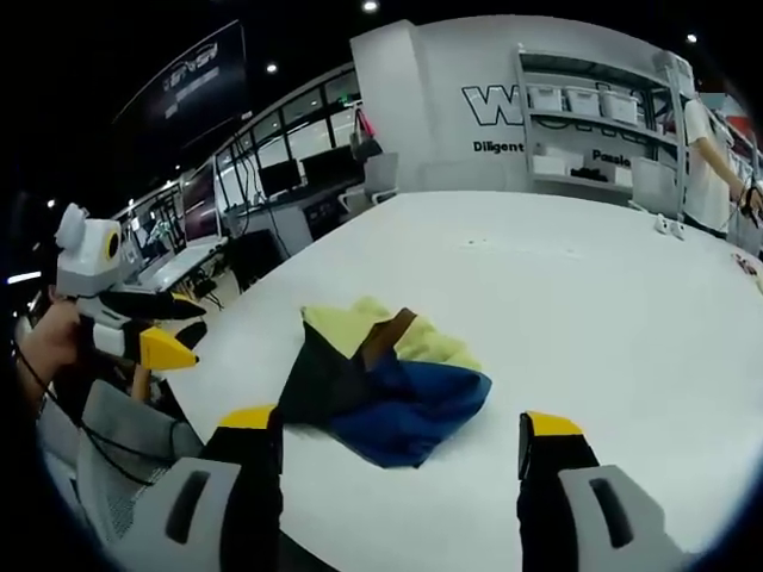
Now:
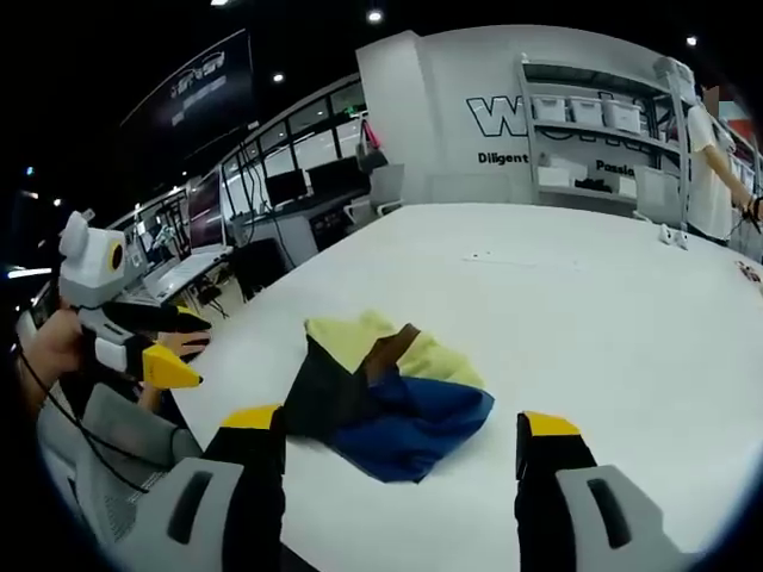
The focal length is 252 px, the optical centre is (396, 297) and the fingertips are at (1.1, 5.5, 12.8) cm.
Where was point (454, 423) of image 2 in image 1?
[452, 406]
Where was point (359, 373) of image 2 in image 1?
[356, 358]
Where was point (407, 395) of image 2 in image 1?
[404, 379]
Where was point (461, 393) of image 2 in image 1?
[459, 377]
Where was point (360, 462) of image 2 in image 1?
[358, 448]
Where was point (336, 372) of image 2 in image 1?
[333, 358]
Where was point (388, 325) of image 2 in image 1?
[384, 311]
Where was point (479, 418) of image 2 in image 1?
[477, 401]
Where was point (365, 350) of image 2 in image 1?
[362, 336]
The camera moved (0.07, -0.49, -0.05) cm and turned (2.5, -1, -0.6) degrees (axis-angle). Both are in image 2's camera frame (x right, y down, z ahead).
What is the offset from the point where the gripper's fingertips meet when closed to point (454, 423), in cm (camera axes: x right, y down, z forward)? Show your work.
Same point in image 1: (452, 406)
Lens distortion: too large to triangulate
Depth ≈ 18.1 cm
Right of the camera ≈ 4.6 cm
Down from the camera ≈ 10.1 cm
Offset = (right, down, depth) - fingertips = (4.6, 10.1, 18.1) - (1.1, 5.5, 12.8) = (3.5, 4.6, 5.3) cm
Would closing now pinch that exact spot? no
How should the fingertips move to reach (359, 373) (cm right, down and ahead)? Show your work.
Same point in image 1: (356, 358)
Lens distortion: small
Without the rotation = (356, 358) rotated by (-2.5, 1, 0.6) degrees = (359, 369)
Parallax in y = 369 - 373 = -4 px, too small to triangulate
Depth ≈ 25.3 cm
Right of the camera ≈ -3.9 cm
Down from the camera ≈ 7.9 cm
Offset = (right, down, depth) - fingertips = (-3.9, 7.9, 25.3) - (1.1, 5.5, 12.8) = (-5.0, 2.4, 12.5) cm
Would closing now pinch that exact spot? no
